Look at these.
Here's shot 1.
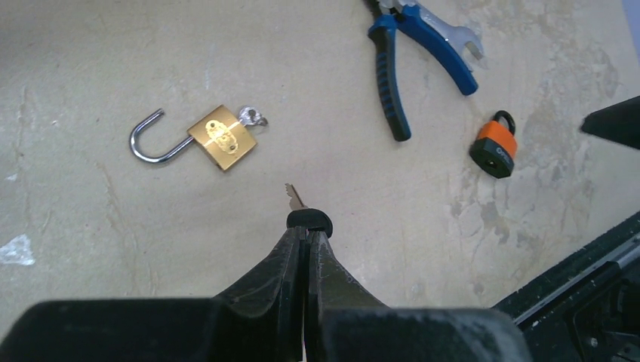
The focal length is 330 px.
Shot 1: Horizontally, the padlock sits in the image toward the right.
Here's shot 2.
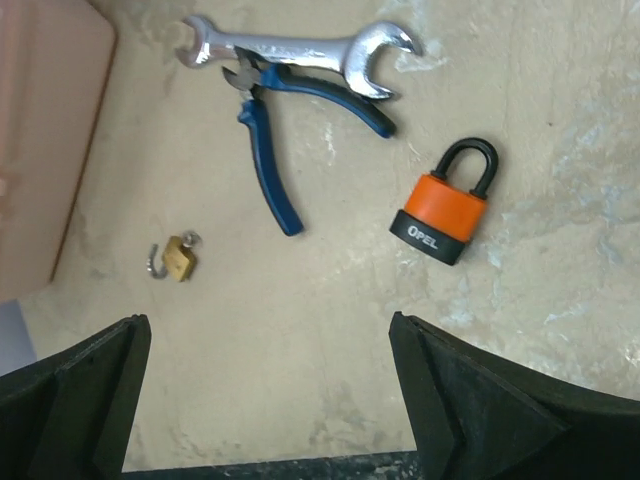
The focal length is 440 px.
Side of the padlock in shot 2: right.
